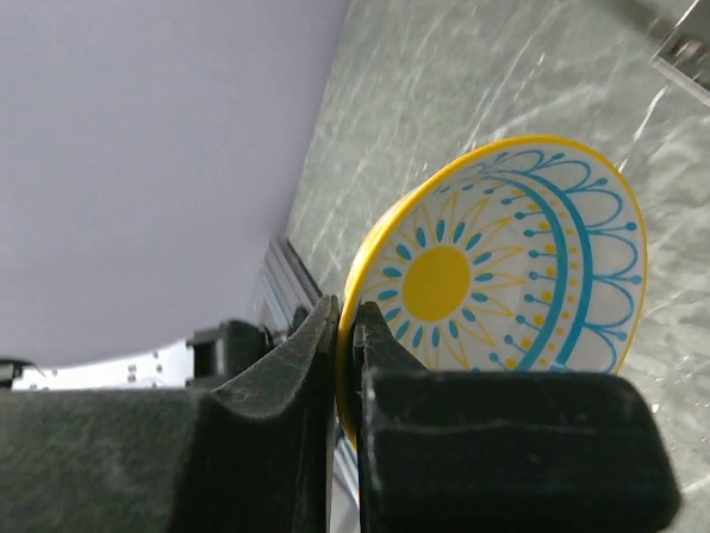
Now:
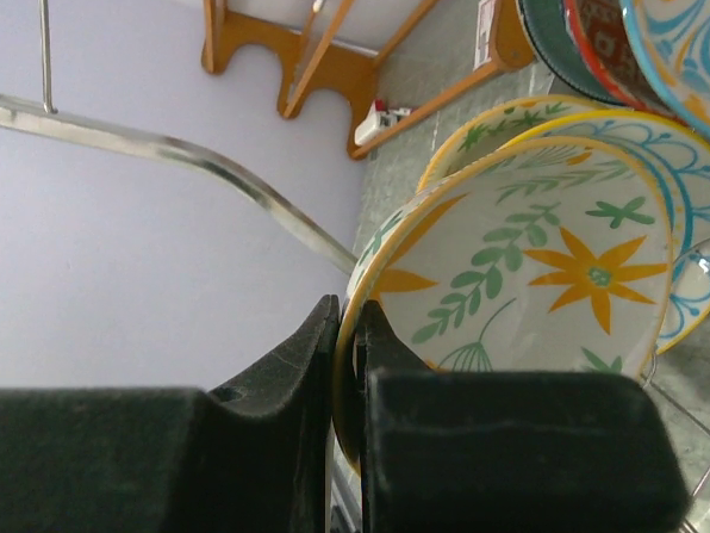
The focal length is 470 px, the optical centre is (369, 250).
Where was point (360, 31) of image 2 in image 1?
out of view
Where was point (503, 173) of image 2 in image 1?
moved
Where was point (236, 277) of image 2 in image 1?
[192, 27]
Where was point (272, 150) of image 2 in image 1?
out of view
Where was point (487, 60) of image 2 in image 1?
out of view
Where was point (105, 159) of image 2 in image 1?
out of view
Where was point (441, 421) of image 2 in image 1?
on the gripper
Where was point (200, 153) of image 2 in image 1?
out of view
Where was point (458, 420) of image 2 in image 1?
on the gripper
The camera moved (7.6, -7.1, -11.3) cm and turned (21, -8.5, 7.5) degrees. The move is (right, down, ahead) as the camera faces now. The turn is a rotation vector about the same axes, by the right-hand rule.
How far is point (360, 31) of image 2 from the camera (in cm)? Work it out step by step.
Same point in image 1: out of view, so can't triangulate
Estimated depth ≈ 77.6 cm
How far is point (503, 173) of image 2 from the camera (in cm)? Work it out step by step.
Same point in image 1: it moved, so can't triangulate
Estimated depth ≈ 14.5 cm
